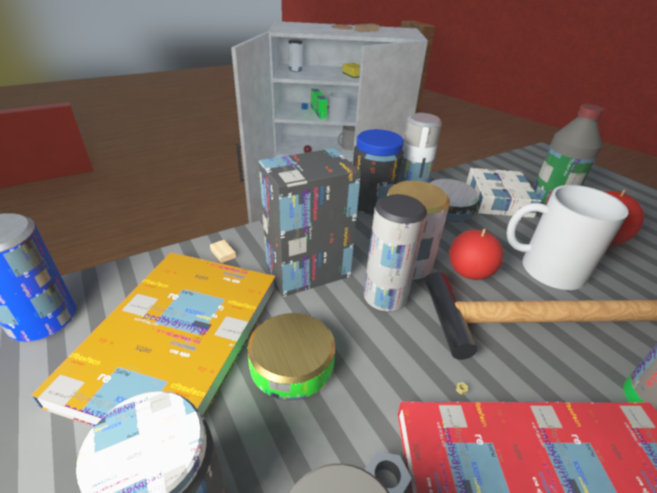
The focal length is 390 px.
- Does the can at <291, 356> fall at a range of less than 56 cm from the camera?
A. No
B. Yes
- B.
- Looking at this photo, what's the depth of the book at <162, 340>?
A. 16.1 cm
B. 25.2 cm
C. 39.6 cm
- C.
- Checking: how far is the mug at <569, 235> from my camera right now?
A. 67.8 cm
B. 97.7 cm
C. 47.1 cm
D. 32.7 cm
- C.
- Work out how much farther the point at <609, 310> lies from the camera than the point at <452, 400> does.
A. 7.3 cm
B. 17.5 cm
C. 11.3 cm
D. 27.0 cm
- A.
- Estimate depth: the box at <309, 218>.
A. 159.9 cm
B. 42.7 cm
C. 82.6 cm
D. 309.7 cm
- B.
